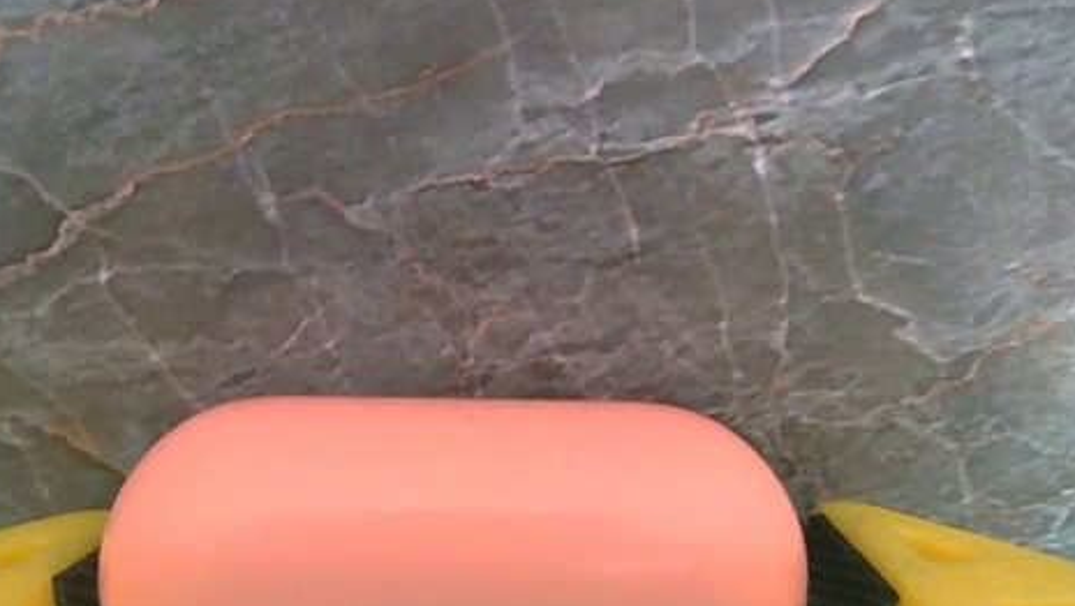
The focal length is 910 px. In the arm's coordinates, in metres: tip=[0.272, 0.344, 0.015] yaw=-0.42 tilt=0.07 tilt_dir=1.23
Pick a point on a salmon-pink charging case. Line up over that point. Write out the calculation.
Salmon-pink charging case: at (350, 581)
Where the gripper would land: (468, 543)
Offset right in the image ≈ -0.009 m
Offset up in the image ≈ 0.013 m (measured in the arm's xy plane; from this camera angle, the point appears below the landing spot)
Image right, in the arm's axes = (cos(yaw), sin(yaw)) = (cos(-0.42), sin(-0.42)) = (0.913, -0.408)
Image up, in the arm's axes = (-sin(yaw), cos(yaw)) = (0.408, 0.913)
Move = offset right * image right + offset up * image up = -0.009 * (0.913, -0.408) + 0.013 * (0.408, 0.913) = (-0.003, 0.016) m
Target = tip + move = (0.272, 0.344) + (-0.003, 0.016) = (0.269, 0.360) m
Distance to move = sqrt((-0.003)^2 + 0.016^2) = 0.016 m
Lined up to begin with (within 0.02 m)? 0.016 < 0.02, so yes
